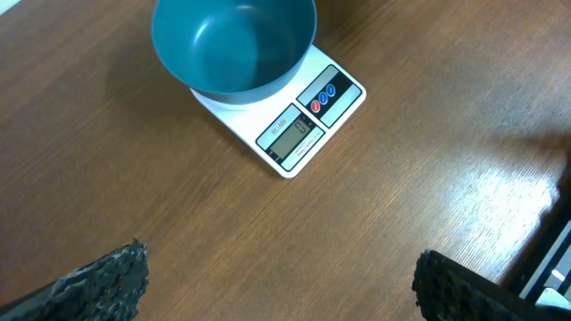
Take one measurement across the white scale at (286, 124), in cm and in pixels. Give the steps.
Physical size ~ 15.2 cm
Edges: (240, 137), (319, 50)
Apparent size = sqrt((319 - 240)**2 + (137 - 50)**2) = 118 px
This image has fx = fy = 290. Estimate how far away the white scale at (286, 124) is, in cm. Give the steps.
Distance from the camera = focal length * physical size / apparent size = 290 * 15.2 / 118 = 37.4 cm
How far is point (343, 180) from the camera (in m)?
0.353
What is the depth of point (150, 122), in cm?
37.7
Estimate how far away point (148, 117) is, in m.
0.379
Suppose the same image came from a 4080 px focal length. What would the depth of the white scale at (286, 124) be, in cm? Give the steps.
Distance from the camera = focal length * physical size / apparent size = 4080 * 15.2 / 118 = 525.6 cm
